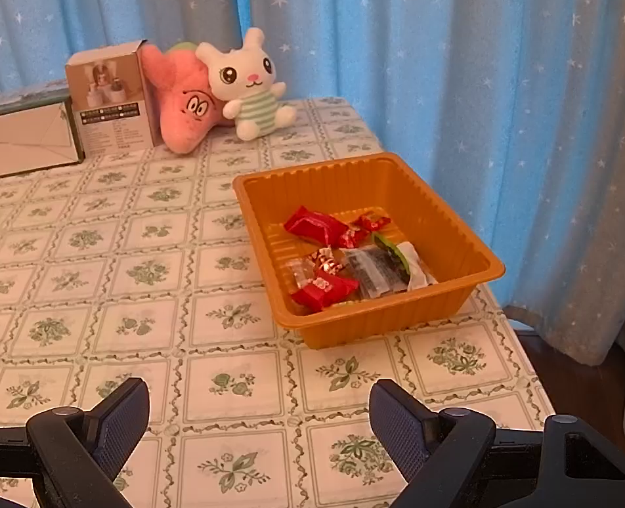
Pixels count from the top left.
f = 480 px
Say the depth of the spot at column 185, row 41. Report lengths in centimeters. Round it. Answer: 96
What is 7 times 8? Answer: 7 times 8 is 56.
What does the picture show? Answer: An orange plastic tray holding a few wrapped snacks sits on a patterned tablecloth, with two plush toys and some boxes behind it and blue curtains in the background.
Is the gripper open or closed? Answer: The gripper is open.
